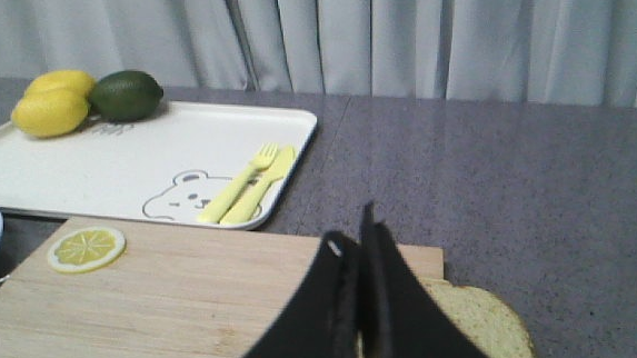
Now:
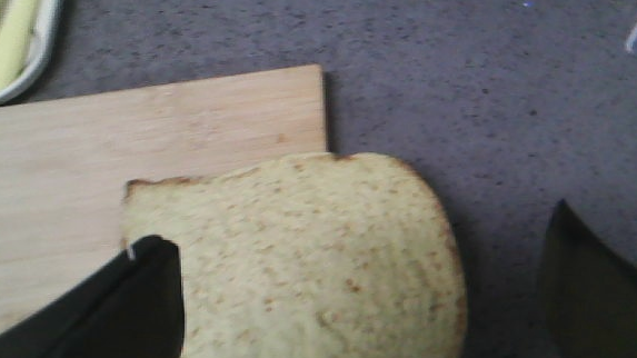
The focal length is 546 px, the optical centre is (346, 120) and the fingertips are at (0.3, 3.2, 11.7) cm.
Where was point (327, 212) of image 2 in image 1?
[447, 311]
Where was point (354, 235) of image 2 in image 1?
[464, 326]
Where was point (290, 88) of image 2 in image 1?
[422, 256]
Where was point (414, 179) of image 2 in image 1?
[505, 307]
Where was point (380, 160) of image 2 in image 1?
[483, 293]
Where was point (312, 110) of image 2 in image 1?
[436, 270]
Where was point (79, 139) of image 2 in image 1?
[284, 254]
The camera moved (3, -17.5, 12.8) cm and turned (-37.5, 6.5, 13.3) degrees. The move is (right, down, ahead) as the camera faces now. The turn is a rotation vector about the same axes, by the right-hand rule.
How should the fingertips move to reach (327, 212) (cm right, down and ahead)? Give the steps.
In image 1: (447, 311)
Lens distortion: small
With the camera's turn undone = (447, 311) rotated by (37.5, -6.5, -13.3) degrees = (381, -78)
Disparity in y = -78 − 212 = -290 px
Pixels from centre = -78 − 120 = -198 px
Depth = (focal length × move down − pixels from centre × move ahead) ÷ disparity = (546 × (-17.5) − (-198) × 12.8) ÷ (-290) = (-9555 − (-2534.4)) ÷ (-290) = -7020.6 ÷ (-290) = 24.2 cm
Right of the camera = (x − centre x) × depth ÷ focal length = (327 − 346) × 24.2 ÷ 546 = -0.8 cm
Down from the camera = (y − centre y) × depth ÷ focal length = (212 − 120) × 24.2 ÷ 546 = 4.1 cm
From the fingertips = (right, down, depth) − fingertips = (-0.8, 4.1, 24.2) − (0.3, 3.2, 11.7) = (-1.1, 0.9, 12.5) cm
Would closing now pinch that exact spot? no
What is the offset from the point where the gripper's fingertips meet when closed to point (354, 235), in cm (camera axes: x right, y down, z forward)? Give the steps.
In image 1: (464, 326)
Lens distortion: small
With the camera's turn undone = (464, 326) rotated by (37.5, -6.5, -13.3) degrees = (399, -68)
Disparity in y = -68 − 235 = -303 px
Pixels from centre = -68 − 120 = -188 px
Depth = (focal length × move down − pixels from centre × move ahead) ÷ disparity = (546 × (-17.5) − (-188) × 12.8) ÷ (-303) = (-9555 − (-2406.4)) ÷ (-303) = -7148.6 ÷ (-303) = 23.6 cm
Right of the camera = (x − centre x) × depth ÷ focal length = (354 − 346) × 23.6 ÷ 546 = 0.3 cm
Down from the camera = (y − centre y) × depth ÷ focal length = (235 − 120) × 23.6 ÷ 546 = 5.0 cm
From the fingertips = (right, down, depth) − fingertips = (0.3, 5.0, 23.6) − (0.3, 3.2, 11.7) = (0.0, 1.8, 11.9) cm
Would closing now pinch that exact spot? no
